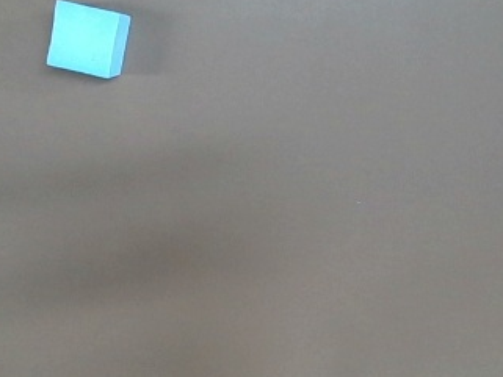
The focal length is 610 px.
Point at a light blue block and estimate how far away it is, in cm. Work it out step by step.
Location: (88, 35)
Edge pixels: (81, 72), (94, 7)
Size in the image = sqrt((94 - 81)^2 + (72 - 7)^2) = 66 px
Physical size ≈ 6.0 cm
Distance = focal length * physical size / size in the image = 610 * 6.0 / 66 = 55.5 cm
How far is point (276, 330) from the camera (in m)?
0.689
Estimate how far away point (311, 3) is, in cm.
60.9
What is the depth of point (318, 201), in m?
0.654
